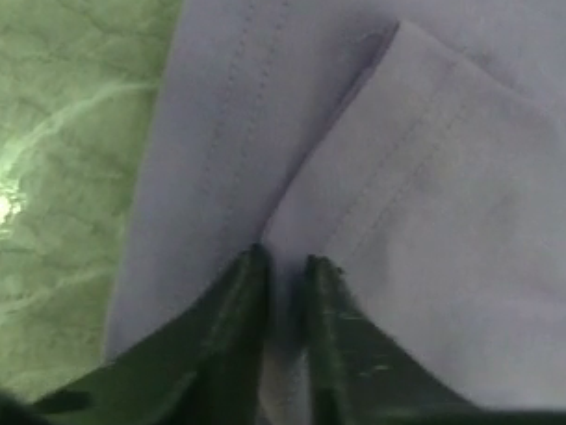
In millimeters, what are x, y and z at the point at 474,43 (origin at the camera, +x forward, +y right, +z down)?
(152, 41, -36)

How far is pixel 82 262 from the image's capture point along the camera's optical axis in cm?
15.1

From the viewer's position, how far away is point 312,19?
144 mm

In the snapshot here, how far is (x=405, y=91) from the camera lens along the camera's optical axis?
150 millimetres

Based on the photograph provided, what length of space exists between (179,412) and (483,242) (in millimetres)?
107

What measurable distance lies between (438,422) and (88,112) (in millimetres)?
121

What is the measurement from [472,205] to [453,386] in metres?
0.045

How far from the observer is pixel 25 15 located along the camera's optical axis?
13.5 centimetres

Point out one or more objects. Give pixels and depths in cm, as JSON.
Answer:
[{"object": "shirt", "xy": [557, 12], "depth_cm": 15.4}]

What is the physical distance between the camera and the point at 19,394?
0.515ft

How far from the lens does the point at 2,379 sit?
0.155 metres

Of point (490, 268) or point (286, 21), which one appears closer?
point (286, 21)

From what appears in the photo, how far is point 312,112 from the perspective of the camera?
15.0cm

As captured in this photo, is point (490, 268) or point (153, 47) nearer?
point (153, 47)

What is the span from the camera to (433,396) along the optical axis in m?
0.081

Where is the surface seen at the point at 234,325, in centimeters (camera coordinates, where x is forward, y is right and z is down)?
(10.5, -0.7, 1.6)
